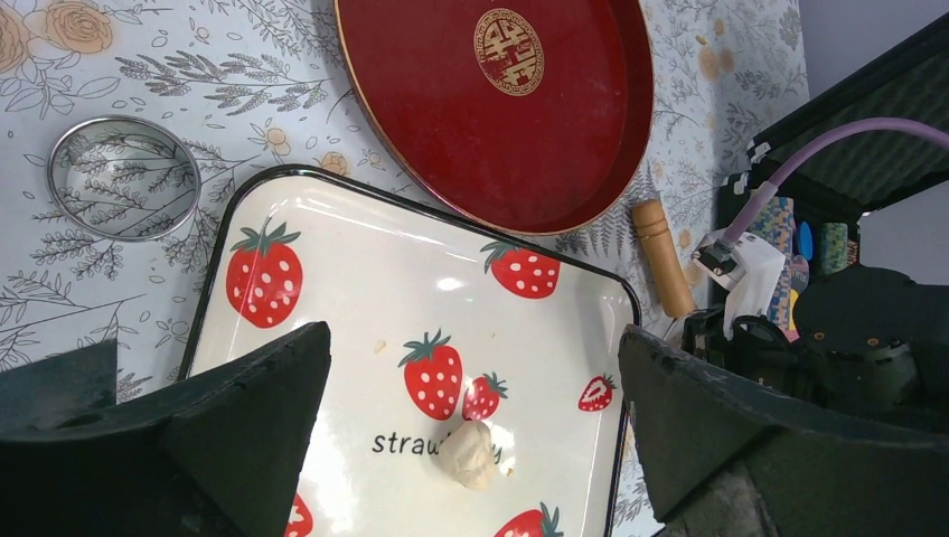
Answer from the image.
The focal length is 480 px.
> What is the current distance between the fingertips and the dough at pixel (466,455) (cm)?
Around 21.6cm.
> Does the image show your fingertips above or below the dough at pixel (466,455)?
Above.
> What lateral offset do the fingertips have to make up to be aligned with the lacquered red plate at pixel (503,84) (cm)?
Right 2.3cm.
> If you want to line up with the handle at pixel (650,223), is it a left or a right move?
Right.
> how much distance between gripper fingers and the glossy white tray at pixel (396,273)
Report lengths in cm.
Around 19.1cm.
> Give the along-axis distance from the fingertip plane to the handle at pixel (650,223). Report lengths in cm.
Around 24.3cm.
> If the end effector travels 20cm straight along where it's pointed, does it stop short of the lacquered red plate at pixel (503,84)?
Yes.
